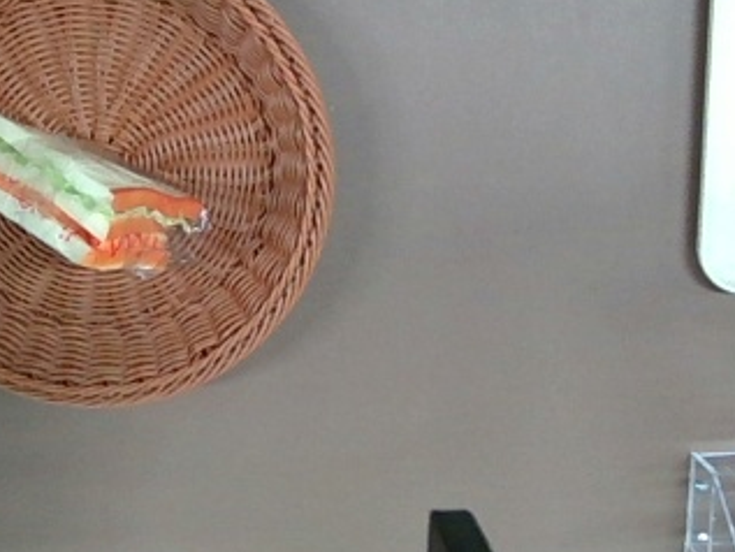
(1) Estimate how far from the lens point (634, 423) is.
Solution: 662 mm
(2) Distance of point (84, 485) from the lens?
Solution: 627 mm
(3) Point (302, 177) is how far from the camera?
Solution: 546 mm
